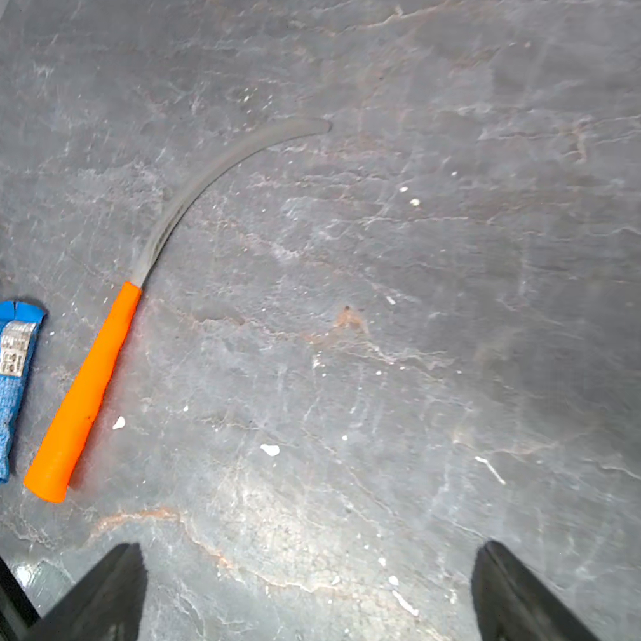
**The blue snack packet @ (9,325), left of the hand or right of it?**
Easy: left.

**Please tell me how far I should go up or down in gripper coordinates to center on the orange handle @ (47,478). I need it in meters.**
The gripper's vertical error to the orange handle @ (47,478), expressed in its own frame, is 0.121 m down.

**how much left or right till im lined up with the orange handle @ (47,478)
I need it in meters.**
From here, 0.173 m left.

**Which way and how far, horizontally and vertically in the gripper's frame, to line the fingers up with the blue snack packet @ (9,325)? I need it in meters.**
The gripper should go 0.232 m left and 0.059 m down.

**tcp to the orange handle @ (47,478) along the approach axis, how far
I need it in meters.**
Approximately 0.143 m.

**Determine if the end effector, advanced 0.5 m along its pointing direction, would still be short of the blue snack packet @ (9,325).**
no

